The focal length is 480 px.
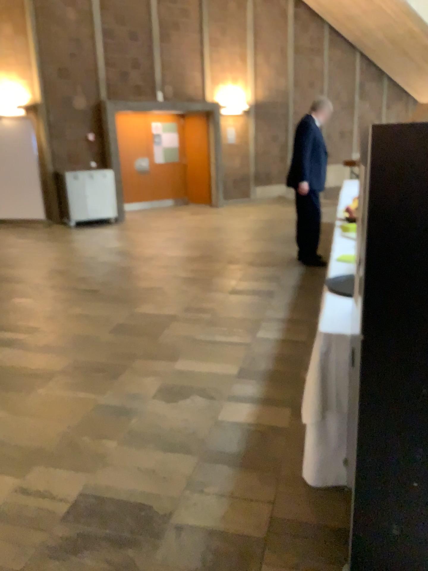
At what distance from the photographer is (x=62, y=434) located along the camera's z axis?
2588mm

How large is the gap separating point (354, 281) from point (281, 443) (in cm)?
115

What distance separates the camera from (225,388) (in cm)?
301

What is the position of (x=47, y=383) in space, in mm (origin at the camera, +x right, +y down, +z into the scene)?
(-1100, 653, 3146)

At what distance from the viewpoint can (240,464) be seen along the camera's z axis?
7.58ft

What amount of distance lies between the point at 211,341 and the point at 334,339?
1.82 m

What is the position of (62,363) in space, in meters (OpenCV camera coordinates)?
(-1.08, 0.57, 3.42)

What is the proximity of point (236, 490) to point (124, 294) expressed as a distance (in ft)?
9.89

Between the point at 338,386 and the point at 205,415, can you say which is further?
the point at 205,415

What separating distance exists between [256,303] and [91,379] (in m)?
1.82

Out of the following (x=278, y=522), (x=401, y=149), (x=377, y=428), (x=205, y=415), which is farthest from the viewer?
(x=205, y=415)

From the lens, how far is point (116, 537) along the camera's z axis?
1901 mm

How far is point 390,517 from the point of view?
1409 millimetres

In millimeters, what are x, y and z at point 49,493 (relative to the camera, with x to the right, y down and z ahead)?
(-747, 941, 2164)

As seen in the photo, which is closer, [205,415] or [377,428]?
[377,428]

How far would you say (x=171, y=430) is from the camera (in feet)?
8.53

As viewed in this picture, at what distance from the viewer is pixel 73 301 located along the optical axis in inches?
184

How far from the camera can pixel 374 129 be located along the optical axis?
1188 millimetres

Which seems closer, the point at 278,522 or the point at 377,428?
the point at 377,428

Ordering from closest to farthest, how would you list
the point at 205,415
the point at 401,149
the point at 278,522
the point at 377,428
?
the point at 401,149, the point at 377,428, the point at 278,522, the point at 205,415

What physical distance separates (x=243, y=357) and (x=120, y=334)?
108cm

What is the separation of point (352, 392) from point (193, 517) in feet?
3.04

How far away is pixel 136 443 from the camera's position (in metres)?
2.50
